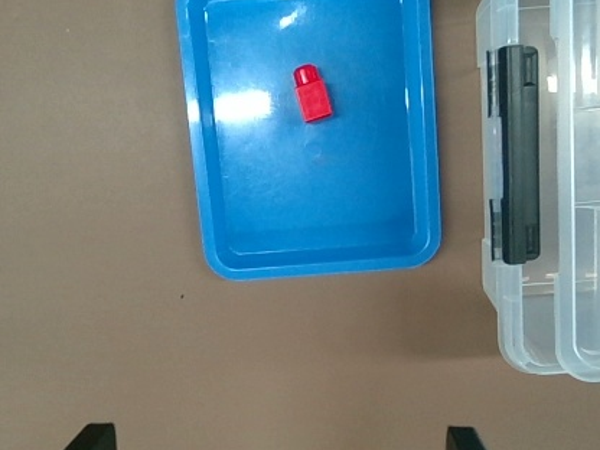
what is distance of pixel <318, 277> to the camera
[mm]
652

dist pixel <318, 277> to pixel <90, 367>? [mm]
301

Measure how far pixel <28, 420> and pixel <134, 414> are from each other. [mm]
136

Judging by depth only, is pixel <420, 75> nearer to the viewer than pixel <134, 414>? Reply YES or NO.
YES.

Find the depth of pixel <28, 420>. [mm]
695

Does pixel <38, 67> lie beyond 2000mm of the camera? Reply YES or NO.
NO.

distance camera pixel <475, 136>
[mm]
621

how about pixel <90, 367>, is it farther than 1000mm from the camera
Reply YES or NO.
NO.

